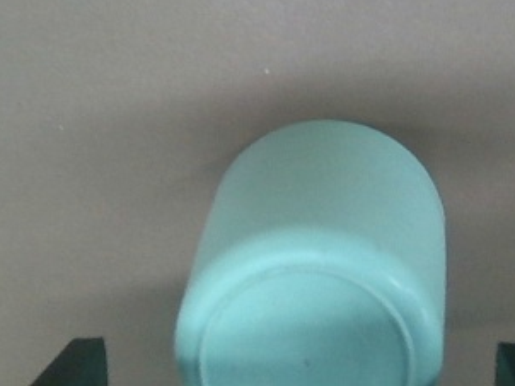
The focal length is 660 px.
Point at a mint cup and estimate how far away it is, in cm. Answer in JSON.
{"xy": [307, 342], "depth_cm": 13.2}
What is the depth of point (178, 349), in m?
0.137
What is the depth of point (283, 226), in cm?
13.6
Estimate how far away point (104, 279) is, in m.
0.218
